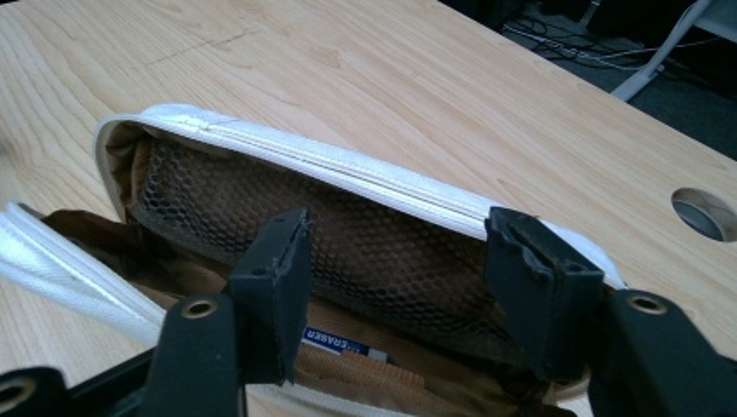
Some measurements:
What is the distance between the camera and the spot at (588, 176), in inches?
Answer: The camera is 11.5 in from the spot at (588, 176).
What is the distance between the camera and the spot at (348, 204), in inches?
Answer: The camera is 5.9 in from the spot at (348, 204).
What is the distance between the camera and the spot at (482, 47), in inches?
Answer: The camera is 15.2 in from the spot at (482, 47).
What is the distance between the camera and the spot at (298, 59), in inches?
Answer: The camera is 13.3 in from the spot at (298, 59).
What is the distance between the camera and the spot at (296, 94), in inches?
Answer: The camera is 12.2 in from the spot at (296, 94).
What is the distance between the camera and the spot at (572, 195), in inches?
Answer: The camera is 10.9 in from the spot at (572, 195).
